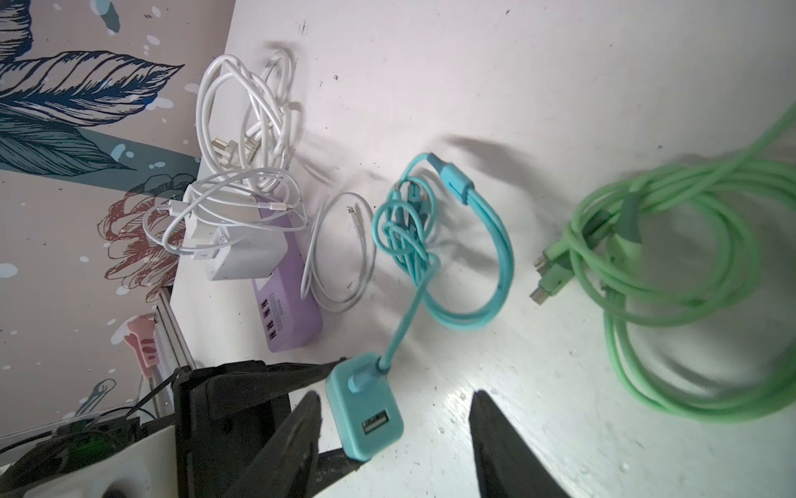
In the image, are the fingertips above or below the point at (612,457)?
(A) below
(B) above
B
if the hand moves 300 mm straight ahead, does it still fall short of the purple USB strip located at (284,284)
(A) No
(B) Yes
A
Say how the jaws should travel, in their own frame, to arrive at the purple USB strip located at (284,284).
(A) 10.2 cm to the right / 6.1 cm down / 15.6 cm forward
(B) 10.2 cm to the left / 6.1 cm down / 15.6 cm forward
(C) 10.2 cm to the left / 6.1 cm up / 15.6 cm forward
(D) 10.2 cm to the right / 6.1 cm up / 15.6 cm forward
B
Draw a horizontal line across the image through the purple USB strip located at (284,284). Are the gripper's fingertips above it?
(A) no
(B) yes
A
